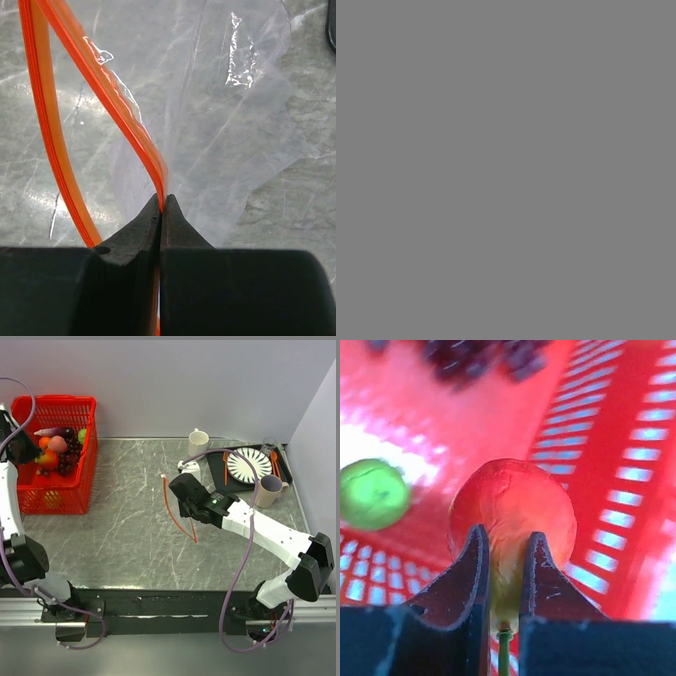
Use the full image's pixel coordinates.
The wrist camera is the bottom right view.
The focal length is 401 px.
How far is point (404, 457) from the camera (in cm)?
41.1
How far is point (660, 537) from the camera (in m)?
0.246
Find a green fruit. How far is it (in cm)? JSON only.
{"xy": [371, 491], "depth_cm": 33.8}
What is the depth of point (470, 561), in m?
0.107
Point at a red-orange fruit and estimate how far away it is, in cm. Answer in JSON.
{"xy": [511, 511], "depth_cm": 14.3}
